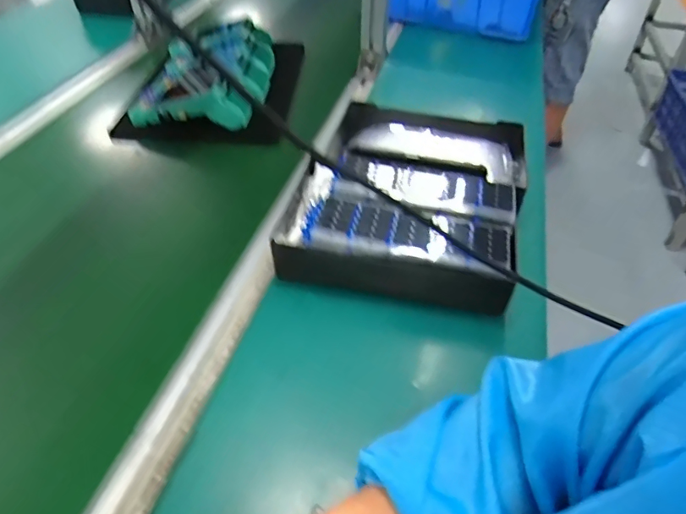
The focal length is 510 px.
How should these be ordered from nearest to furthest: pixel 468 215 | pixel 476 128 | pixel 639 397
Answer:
pixel 639 397 → pixel 468 215 → pixel 476 128

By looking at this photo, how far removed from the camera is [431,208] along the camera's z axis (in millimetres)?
546

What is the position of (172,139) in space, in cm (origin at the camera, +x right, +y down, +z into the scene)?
(-25.4, -17.7, 78.4)

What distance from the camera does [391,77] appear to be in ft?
3.415

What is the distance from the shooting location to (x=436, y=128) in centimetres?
69.7

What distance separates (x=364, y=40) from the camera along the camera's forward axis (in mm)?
915

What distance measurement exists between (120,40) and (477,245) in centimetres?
93.4

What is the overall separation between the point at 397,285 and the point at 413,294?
0.022 m

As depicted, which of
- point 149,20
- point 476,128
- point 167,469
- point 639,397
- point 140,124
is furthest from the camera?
point 149,20

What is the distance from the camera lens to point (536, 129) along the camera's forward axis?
108.5 cm

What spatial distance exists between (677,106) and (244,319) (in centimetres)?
183.5

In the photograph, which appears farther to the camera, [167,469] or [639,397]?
[167,469]

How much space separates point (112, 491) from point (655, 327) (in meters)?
0.406

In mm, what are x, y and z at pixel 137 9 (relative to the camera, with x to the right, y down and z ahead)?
(-388, -470, 998)

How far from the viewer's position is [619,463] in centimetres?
27.0

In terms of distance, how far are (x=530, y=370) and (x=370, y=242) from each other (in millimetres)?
195

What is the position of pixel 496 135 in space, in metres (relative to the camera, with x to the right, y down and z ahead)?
(0.213, -0.168, 0.689)

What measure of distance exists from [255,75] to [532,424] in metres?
0.690

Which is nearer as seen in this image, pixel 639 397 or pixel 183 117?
pixel 639 397

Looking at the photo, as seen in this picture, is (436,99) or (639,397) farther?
(436,99)

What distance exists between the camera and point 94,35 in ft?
3.576

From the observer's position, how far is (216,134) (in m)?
0.773

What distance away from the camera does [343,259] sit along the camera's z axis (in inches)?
20.31
